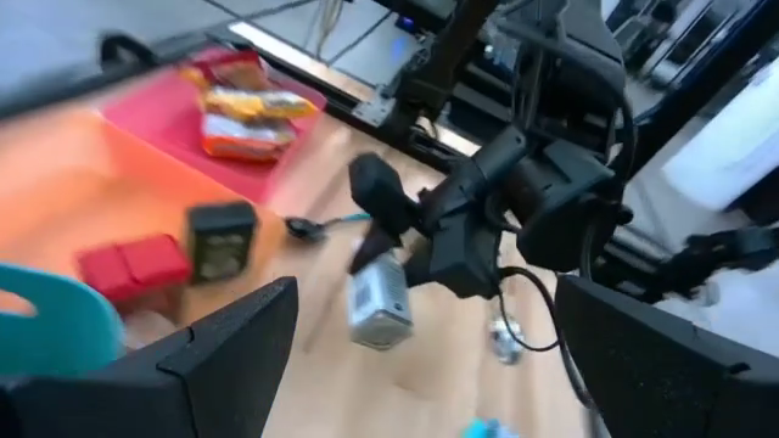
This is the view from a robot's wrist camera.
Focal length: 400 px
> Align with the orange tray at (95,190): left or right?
Left
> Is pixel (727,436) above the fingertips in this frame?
No
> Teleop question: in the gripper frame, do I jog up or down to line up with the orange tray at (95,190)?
Down
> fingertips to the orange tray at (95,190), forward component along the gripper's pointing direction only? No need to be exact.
~30 cm
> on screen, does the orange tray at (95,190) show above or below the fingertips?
Above
